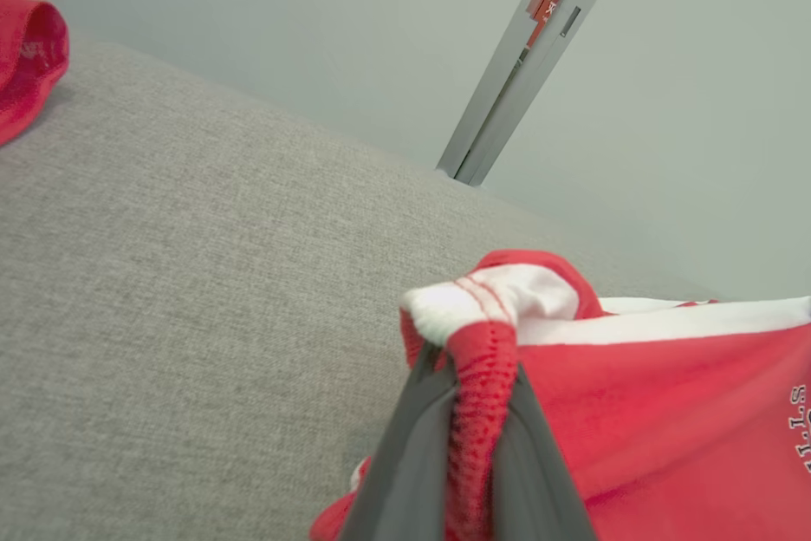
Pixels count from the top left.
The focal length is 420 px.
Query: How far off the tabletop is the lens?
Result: ~12.2 cm
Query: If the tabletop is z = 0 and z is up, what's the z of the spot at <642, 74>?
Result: ~9.2 cm
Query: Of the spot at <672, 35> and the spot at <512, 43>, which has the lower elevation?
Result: the spot at <512, 43>
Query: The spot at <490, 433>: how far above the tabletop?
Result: ~6.7 cm
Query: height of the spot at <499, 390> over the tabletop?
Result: ~7.1 cm
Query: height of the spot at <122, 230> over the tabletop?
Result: ~0.0 cm
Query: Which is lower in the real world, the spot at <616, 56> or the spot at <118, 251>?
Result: the spot at <118, 251>
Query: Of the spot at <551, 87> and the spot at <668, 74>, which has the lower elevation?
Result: the spot at <551, 87>
